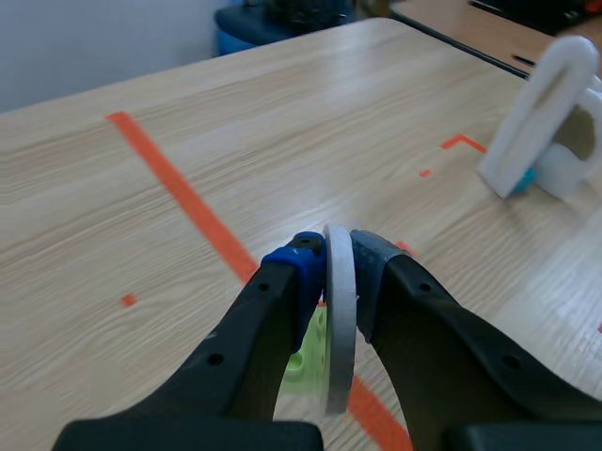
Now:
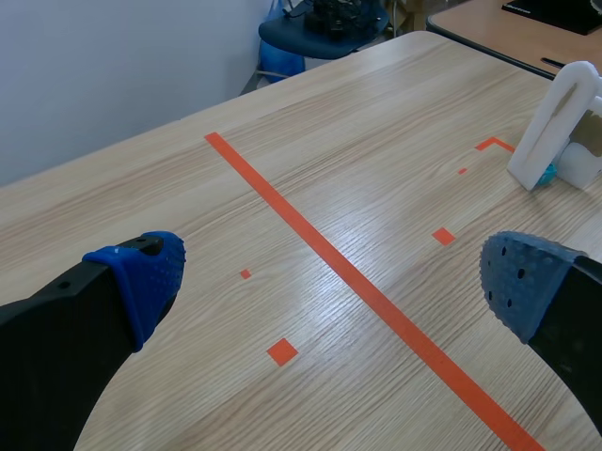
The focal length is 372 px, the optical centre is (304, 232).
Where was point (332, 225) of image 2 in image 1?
[260, 233]
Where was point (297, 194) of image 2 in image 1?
[218, 193]
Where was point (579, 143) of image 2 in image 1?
[562, 144]
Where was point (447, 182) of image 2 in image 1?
[407, 185]
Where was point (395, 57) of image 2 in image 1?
[353, 41]
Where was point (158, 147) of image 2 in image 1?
[41, 124]
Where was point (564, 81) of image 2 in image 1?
[553, 62]
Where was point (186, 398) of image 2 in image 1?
out of view
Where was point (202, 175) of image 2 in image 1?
[94, 163]
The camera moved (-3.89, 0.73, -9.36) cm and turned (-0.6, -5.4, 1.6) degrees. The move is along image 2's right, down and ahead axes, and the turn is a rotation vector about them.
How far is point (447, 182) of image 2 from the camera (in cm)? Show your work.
In image 1: (407, 185)
Lens distortion: small
With the camera's turn undone = (407, 185) rotated by (0.6, 5.4, -1.6) degrees = (445, 176)
Parallax in y = 176 - 182 = -6 px, too small to triangulate
Depth by eye: about 44.0 cm
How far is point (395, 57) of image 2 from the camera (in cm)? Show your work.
In image 1: (353, 41)
Lens distortion: small
With the camera's turn undone = (353, 41) rotated by (0.6, 5.4, -1.6) degrees = (384, 31)
Parallax in y = 31 - 57 = -26 px
Pixels from centre = 31 - 232 = -201 px
Depth = (focal length * move down - pixels from centre * move ahead) / parallax = (372 * 0.73 - (-201) * (-9.36)) / (-26) = (271.56 - 1881.36) / (-26) = -1609.8 / (-26) = 61.9 cm
